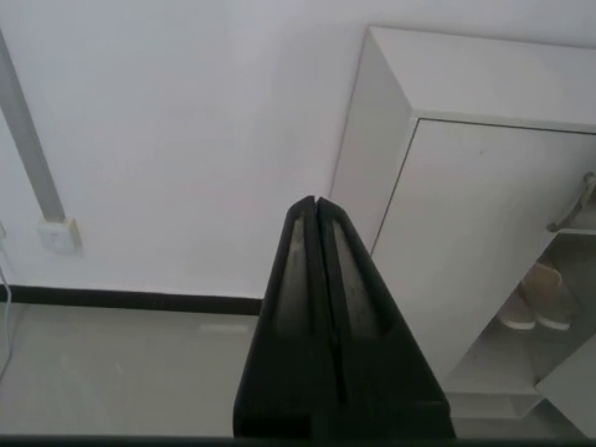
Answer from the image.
Along the viewing direction, how far away is pixel (515, 35)?
Answer: roughly 0.72 meters
Depth estimate for the pale slippers seen at (539, 298), please.
Answer: roughly 0.93 meters
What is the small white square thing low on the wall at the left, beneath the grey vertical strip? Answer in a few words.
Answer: A wall power outlet
Please identify which of pixel (282, 123) and pixel (82, 421) is nearest the camera.
Answer: pixel (282, 123)
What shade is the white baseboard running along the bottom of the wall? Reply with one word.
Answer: Black
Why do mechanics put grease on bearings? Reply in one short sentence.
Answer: Grease reduces friction and wear between the moving parts.
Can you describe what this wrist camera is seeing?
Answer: The view shows a room with a plain pale wall, a dark baseboard and a smooth, light floor. A white cabinet stands on the right, partly open with footwear inside. The dark gripper fingers reach up from the bottom of the frame.
